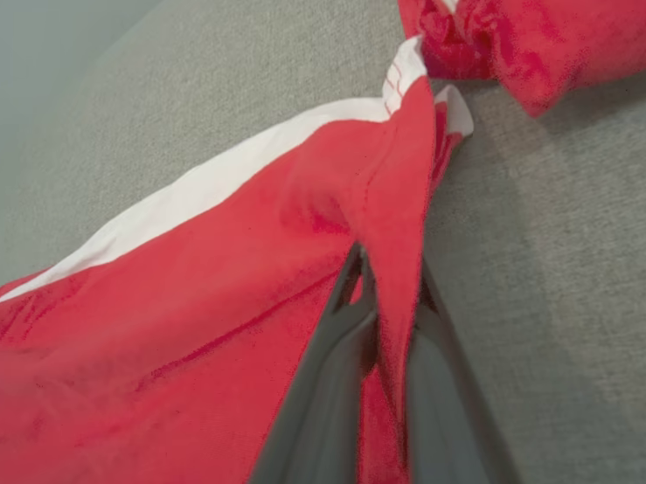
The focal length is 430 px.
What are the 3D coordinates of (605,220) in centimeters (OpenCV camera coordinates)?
(7.2, -0.5, 10.4)

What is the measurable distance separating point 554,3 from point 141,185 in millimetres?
227

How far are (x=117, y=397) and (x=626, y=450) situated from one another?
0.17 meters

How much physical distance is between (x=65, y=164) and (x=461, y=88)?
32.1 cm

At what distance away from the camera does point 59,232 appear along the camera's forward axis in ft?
1.04

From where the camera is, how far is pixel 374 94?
15.9cm

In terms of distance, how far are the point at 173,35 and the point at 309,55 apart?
0.15 metres

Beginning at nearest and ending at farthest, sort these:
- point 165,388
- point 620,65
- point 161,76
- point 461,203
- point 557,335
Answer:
point 620,65 → point 557,335 → point 461,203 → point 165,388 → point 161,76

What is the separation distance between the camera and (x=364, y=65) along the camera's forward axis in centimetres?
16.6

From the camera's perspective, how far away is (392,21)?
0.16m

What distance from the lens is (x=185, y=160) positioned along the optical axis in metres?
0.23

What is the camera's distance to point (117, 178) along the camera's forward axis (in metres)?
0.28

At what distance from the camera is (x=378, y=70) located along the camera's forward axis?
6.34 inches

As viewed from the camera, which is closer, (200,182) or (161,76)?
(200,182)

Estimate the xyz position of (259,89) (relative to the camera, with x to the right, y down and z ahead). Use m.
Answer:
(-0.030, -0.073, 0.206)

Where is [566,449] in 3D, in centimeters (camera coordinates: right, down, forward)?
(6.0, 5.1, 10.3)

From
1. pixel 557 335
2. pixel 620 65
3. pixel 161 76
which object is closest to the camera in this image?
pixel 620 65

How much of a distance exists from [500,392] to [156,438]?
0.12m

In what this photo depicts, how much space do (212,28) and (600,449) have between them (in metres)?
0.27

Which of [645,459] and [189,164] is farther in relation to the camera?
[189,164]

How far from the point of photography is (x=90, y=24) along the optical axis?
0.70 m

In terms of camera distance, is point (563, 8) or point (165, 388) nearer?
point (563, 8)

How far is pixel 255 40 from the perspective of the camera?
0.721 ft
